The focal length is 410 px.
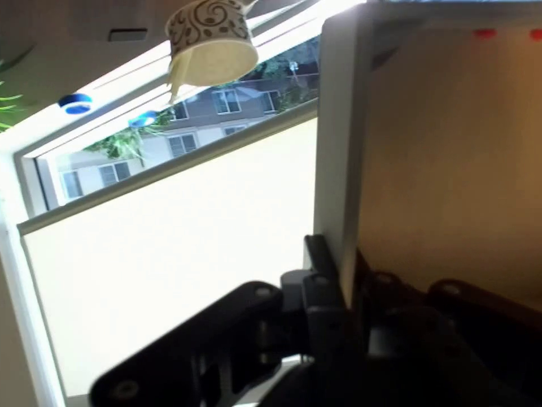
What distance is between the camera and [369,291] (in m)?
0.123

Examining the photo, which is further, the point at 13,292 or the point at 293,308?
the point at 13,292

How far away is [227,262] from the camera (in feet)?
2.737

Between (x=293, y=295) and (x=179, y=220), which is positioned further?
(x=179, y=220)

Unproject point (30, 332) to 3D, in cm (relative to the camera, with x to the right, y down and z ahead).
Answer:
(-63.6, 34.2, 107.4)

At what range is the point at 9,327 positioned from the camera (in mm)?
1083

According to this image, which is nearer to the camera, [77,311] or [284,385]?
[284,385]

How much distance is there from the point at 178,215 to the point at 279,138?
272 millimetres

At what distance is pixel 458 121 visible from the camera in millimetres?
196

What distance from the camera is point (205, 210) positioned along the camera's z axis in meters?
0.824

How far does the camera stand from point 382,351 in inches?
4.36

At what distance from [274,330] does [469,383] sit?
56 millimetres

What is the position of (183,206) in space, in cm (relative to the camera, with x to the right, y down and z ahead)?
(-17.8, 0.5, 83.7)

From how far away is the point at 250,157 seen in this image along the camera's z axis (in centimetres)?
77.0

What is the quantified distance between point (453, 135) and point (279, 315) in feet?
0.434

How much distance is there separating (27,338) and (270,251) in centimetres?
74.3

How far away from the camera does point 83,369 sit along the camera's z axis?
3.379 feet
